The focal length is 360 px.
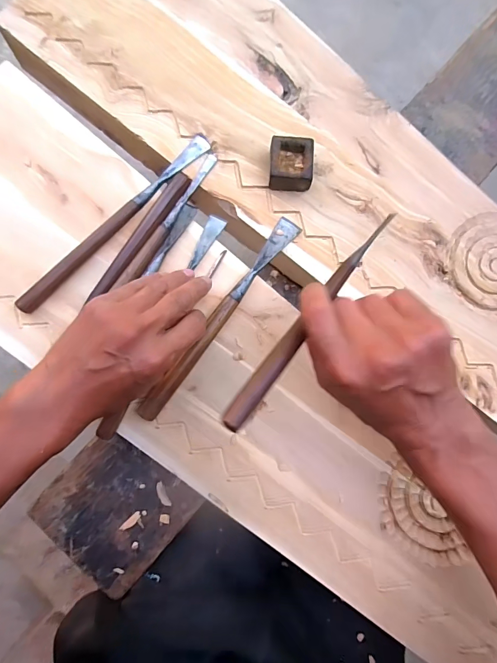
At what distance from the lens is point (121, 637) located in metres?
0.375

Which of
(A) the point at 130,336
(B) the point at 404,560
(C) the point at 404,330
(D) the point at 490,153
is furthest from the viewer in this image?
(D) the point at 490,153

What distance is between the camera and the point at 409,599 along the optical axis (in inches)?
13.86

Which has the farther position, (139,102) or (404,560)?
(139,102)

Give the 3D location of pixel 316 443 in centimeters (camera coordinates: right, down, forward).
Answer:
(6.9, 11.3, 36.8)

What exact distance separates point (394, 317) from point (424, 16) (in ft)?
4.570

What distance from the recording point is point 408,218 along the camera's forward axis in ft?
1.306

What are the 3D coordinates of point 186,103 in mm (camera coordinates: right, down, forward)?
(-70, -255, 400)

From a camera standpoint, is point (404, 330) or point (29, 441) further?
point (29, 441)

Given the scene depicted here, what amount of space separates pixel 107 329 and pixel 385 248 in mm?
295

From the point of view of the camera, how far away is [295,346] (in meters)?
0.274

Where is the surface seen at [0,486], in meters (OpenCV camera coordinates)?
(-0.185, 0.116, 0.272)

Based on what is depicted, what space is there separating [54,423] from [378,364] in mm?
244

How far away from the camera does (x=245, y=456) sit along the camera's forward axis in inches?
14.40

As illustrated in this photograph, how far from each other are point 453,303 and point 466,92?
0.328m

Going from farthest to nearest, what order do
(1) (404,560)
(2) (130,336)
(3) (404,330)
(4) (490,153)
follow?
1. (4) (490,153)
2. (1) (404,560)
3. (2) (130,336)
4. (3) (404,330)

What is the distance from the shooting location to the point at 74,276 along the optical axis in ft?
1.254

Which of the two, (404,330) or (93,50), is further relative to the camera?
(93,50)

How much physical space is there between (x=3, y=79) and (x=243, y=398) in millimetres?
472

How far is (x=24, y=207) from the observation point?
390mm

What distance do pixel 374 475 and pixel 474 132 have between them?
18.44 inches

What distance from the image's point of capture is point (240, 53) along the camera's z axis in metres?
0.412

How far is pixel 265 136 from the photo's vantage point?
0.401 metres
